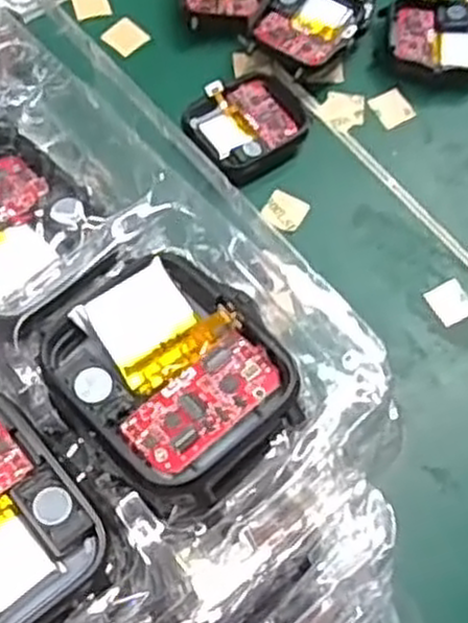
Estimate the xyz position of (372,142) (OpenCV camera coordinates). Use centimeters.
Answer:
(5.5, -6.6, 34.3)

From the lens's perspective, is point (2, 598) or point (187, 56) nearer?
point (2, 598)

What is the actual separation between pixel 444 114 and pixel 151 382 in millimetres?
246

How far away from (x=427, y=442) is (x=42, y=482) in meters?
0.175

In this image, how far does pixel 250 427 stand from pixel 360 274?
0.172m

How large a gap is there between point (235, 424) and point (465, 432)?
0.162 metres

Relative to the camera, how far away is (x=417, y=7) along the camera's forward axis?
36.9 cm

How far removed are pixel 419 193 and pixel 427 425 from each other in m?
0.099

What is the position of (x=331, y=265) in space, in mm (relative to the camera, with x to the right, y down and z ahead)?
(36, -16, 311)

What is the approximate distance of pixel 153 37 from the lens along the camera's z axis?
13.99 inches

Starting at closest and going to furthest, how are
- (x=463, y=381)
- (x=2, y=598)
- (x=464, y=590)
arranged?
(x=2, y=598) → (x=464, y=590) → (x=463, y=381)

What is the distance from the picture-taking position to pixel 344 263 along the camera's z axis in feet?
1.023

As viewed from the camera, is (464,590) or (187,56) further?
(187,56)

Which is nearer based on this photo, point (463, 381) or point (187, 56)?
point (463, 381)

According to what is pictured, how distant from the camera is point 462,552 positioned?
0.873 feet

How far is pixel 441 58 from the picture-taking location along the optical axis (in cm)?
35.8

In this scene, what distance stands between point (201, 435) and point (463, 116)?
25.5cm

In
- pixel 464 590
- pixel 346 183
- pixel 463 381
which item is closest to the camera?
pixel 464 590

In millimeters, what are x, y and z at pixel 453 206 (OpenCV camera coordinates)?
(85, -39, 333)

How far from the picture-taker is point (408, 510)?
26.9 centimetres

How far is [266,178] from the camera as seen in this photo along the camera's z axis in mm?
327

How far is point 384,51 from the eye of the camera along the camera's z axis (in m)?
0.357

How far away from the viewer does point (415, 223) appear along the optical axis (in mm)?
325
